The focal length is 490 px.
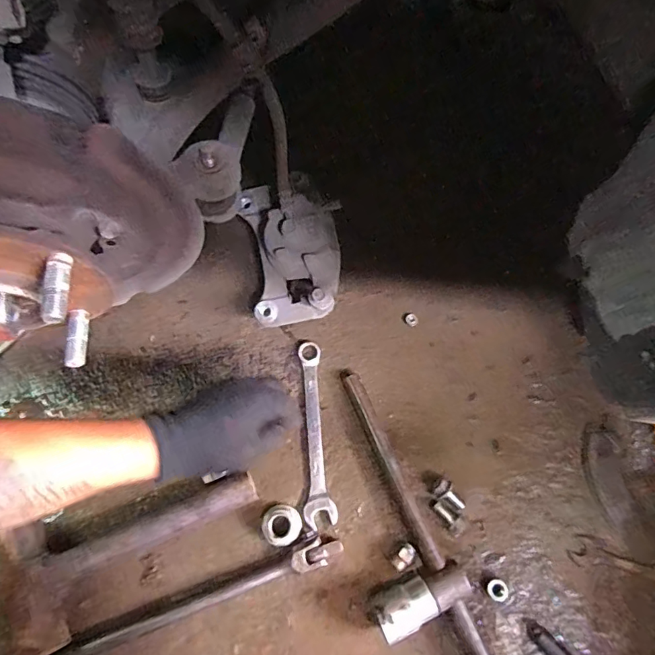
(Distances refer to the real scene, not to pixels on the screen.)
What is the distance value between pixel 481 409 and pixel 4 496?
46.0 cm

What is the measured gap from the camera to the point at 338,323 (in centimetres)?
59.9

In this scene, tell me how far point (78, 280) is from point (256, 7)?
0.292 meters

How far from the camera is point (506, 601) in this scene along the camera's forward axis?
0.488 meters

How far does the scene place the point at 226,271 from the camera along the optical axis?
61.0 cm

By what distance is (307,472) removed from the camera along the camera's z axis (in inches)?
21.17

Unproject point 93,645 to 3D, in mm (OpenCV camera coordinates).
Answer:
(-229, 312, 475)

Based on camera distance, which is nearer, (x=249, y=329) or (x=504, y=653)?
(x=504, y=653)

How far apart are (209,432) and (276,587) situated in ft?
0.655

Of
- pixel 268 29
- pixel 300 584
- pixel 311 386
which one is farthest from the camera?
pixel 311 386

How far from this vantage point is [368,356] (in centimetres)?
58.6

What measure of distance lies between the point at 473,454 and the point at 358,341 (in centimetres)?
18.4

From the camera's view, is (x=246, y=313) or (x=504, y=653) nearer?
(x=504, y=653)

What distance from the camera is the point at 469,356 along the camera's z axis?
58.0cm

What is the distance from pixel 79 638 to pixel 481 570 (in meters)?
0.411

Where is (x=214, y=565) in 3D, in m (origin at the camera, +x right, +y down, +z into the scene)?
(-0.119, 0.250, 0.511)

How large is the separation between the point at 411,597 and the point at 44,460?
1.135 feet

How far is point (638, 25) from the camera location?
460 mm

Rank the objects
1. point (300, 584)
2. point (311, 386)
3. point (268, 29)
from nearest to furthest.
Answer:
point (268, 29)
point (300, 584)
point (311, 386)

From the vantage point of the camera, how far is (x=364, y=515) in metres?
0.521

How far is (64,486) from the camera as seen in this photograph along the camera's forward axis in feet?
1.130

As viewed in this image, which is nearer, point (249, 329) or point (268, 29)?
point (268, 29)

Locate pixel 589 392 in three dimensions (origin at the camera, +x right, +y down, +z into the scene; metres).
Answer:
(0.302, 0.075, 0.559)
